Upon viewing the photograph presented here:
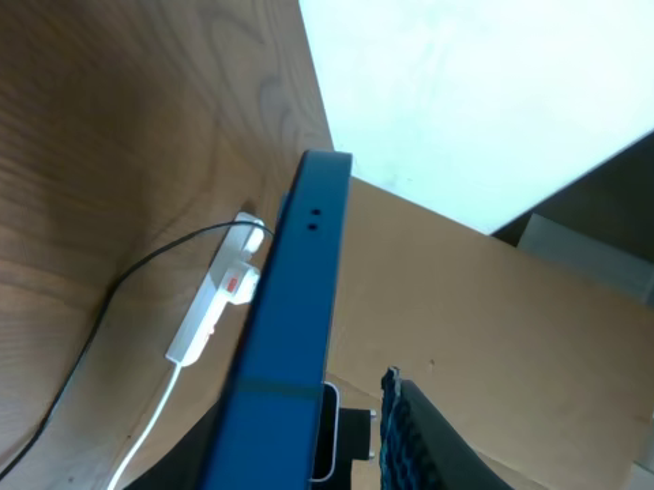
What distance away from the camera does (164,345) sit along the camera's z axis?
0.529m

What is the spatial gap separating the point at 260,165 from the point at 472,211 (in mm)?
463

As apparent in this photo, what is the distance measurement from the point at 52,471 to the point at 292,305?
1.531 feet

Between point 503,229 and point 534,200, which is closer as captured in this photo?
point 534,200

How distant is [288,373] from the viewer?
0.067m

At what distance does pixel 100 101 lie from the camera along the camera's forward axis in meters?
0.267

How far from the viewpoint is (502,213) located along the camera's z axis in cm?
77.8

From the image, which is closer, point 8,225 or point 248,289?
point 8,225

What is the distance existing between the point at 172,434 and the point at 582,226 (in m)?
0.890

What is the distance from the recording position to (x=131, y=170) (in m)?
0.326

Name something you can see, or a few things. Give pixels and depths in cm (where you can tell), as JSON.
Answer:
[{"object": "cardboard panel", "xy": [504, 313], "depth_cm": 88.5}, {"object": "phone", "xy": [327, 433]}, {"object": "socket", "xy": [217, 294], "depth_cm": 54.7}]

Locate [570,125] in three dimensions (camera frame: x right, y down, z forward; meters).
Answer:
(0.245, -0.120, 0.442)

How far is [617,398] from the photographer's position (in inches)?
32.70

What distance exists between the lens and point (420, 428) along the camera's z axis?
0.071 metres

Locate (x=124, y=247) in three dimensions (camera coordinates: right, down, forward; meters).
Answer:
(-0.164, 0.002, 0.359)

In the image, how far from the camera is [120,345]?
42.9cm

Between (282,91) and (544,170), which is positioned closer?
(282,91)

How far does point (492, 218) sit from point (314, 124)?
1.257 feet
